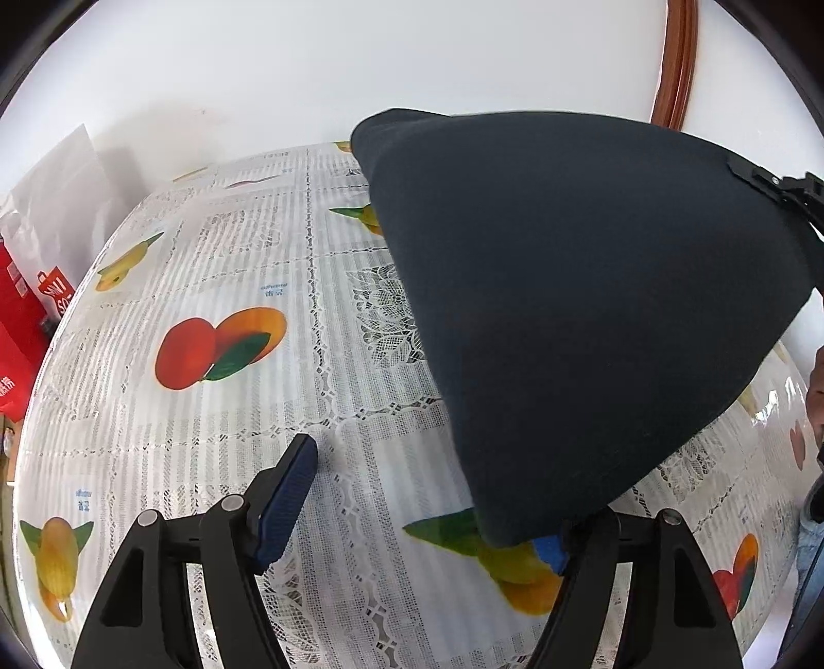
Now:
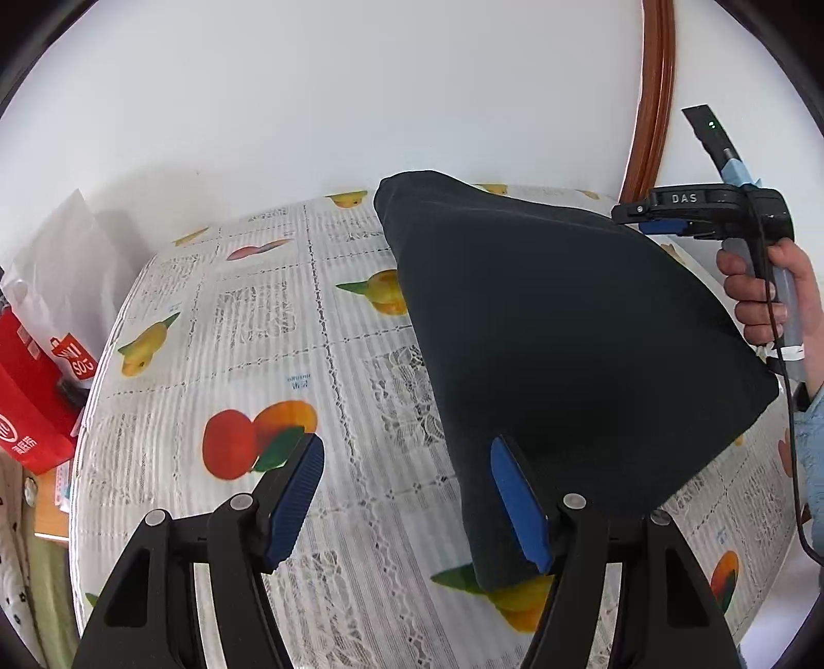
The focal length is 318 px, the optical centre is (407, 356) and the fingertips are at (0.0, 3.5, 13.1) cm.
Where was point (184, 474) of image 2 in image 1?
[132, 385]
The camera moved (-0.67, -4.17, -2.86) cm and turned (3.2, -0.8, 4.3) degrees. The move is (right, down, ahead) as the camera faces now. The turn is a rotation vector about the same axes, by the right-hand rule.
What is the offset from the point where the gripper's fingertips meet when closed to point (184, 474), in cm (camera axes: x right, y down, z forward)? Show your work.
In image 1: (132, 385)
Lens distortion: too large to triangulate
Depth by eye ≈ 15.8 cm
Right of the camera ≈ -14.5 cm
Down from the camera ≈ 7.7 cm
From the fingertips = (right, down, depth) − fingertips = (-14.5, 7.7, 15.8) − (0.0, 3.5, 13.1) = (-14.5, 4.2, 2.7) cm
Between the fingers? no
